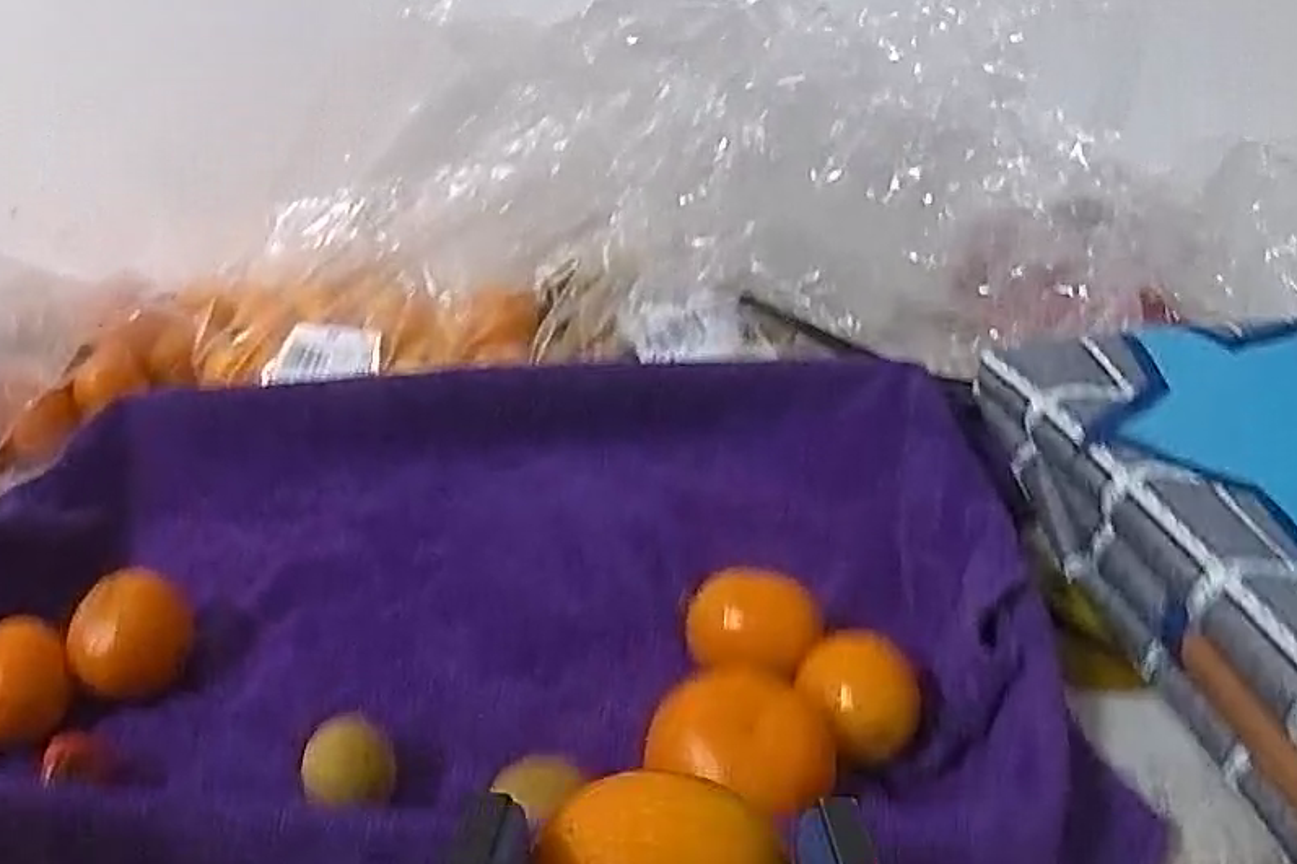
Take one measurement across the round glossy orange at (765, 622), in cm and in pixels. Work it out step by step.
Physical size ≈ 3.6 cm
Edges: (688, 612), (821, 630)
Size in the image = √((821 − 688)² + (630 − 612)²) = 134 px
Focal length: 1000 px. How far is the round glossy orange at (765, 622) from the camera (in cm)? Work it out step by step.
Distance = focal length × physical size / size in the image = 1000 × 3.6 / 134 = 26.9 cm
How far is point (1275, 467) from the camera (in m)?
0.283
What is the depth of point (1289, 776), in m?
0.205
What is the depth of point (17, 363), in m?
0.377
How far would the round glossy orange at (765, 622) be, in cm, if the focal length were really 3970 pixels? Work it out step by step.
Distance = focal length × physical size / size in the image = 3970 × 3.6 / 134 = 106.7 cm
